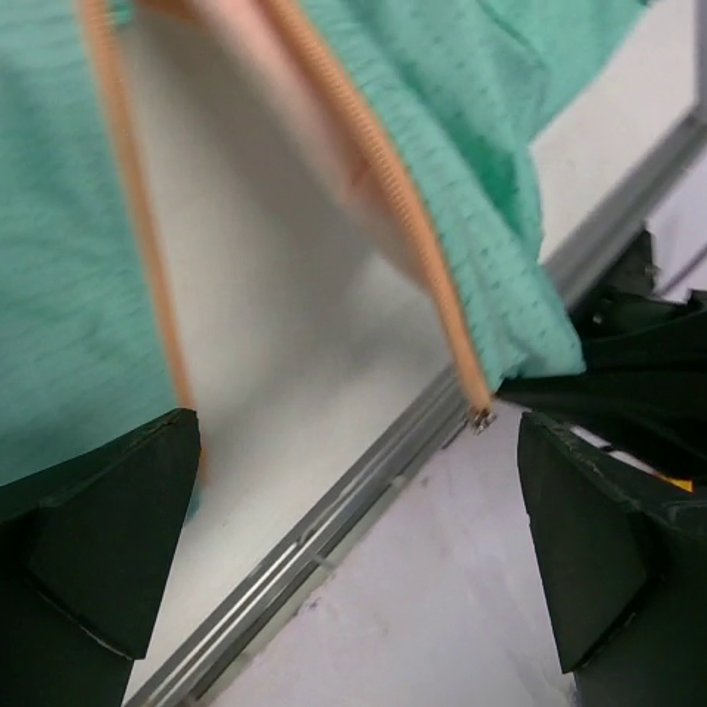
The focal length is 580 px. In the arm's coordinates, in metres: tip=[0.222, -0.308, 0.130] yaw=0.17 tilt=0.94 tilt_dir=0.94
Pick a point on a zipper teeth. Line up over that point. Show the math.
Zipper teeth: pixel (293, 25)
Spot straight below the gripper: (162, 342)
Offset right in the picture ≈ 0.006 m
Offset up in the picture ≈ 0.097 m
Picture right, in the arm's axes = (cos(yaw), sin(yaw)) = (cos(0.17), sin(0.17)) = (0.986, 0.169)
Picture up, in the arm's axes = (-sin(yaw), cos(yaw)) = (-0.169, 0.986)
Move = offset right * picture right + offset up * picture up = 0.006 * (0.986, 0.169) + 0.097 * (-0.169, 0.986) = (-0.010, 0.097) m
Target = tip + move = (0.222, -0.308) + (-0.010, 0.097) = (0.212, -0.211) m
Distance to move = sqrt((-0.010)^2 + 0.097^2) = 0.098 m
Already lined up (within 0.02 m)? 0.098 >= 0.02, so no
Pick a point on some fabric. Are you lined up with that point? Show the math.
Fabric: pixel (41, 357)
Spot straight below the gripper: (162, 342)
Offset right in the picture ≈ -0.044 m
Offset up in the picture ≈ 0.004 m
Picture right, in the arm's axes = (cos(yaw), sin(yaw)) = (cos(0.17), sin(0.17)) = (0.986, 0.169)
Picture up, in the arm's axes = (-sin(yaw), cos(yaw)) = (-0.169, 0.986)
Move = offset right * picture right + offset up * picture up = -0.044 * (0.986, 0.169) + 0.004 * (-0.169, 0.986) = (-0.044, -0.003) m
Target = tip + move = (0.222, -0.308) + (-0.044, -0.003) = (0.178, -0.311) m
Distance to move = sqrt((-0.044)^2 + (-0.003)^2) = 0.044 m
Lined up (within 0.02 m)? 0.044 >= 0.02, so no
